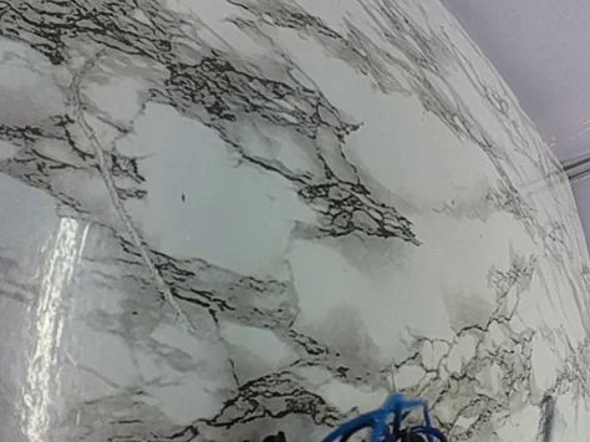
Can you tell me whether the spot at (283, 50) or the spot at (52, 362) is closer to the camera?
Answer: the spot at (52, 362)
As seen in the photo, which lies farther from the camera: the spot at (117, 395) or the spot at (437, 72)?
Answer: the spot at (437, 72)
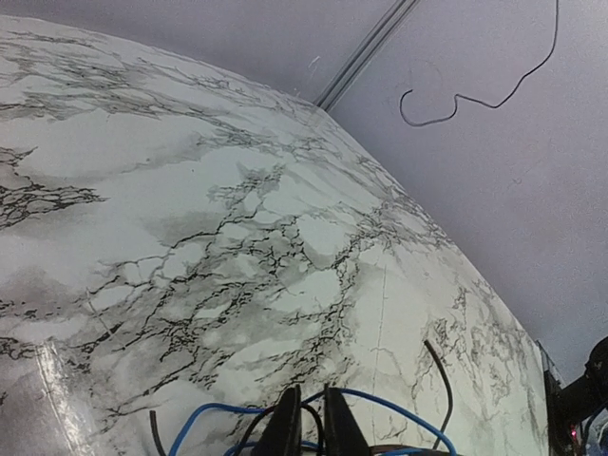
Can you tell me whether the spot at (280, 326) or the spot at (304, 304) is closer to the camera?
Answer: the spot at (280, 326)
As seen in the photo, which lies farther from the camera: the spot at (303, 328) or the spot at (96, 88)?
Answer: the spot at (96, 88)
